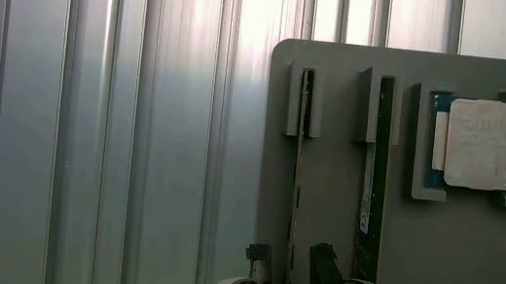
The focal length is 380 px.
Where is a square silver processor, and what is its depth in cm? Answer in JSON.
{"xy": [489, 131], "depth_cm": 18.4}
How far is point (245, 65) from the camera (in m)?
0.200
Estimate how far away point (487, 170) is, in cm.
18.4
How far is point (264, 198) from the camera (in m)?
0.197
